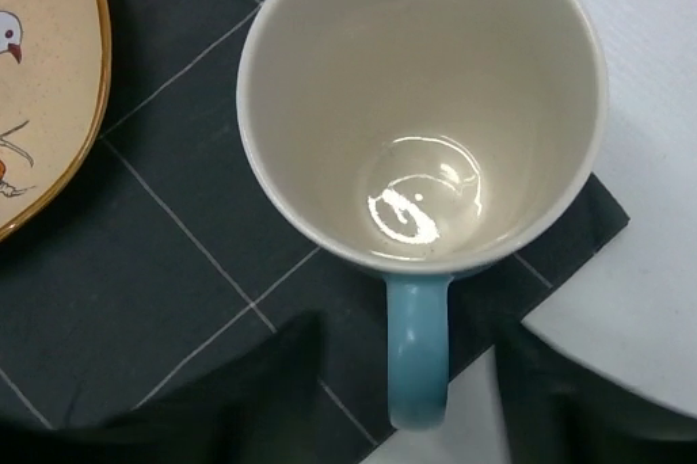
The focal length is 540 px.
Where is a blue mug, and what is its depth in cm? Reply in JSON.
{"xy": [423, 92], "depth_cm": 16.2}
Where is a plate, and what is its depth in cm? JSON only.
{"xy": [44, 29], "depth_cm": 21.9}
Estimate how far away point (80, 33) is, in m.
0.210
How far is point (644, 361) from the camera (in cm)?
20.4
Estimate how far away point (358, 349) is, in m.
0.204
